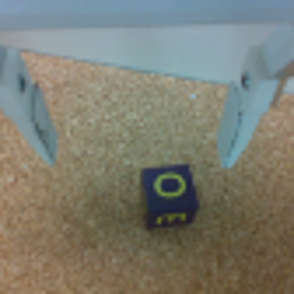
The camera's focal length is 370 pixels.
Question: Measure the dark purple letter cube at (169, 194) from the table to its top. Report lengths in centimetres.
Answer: 3.4 centimetres

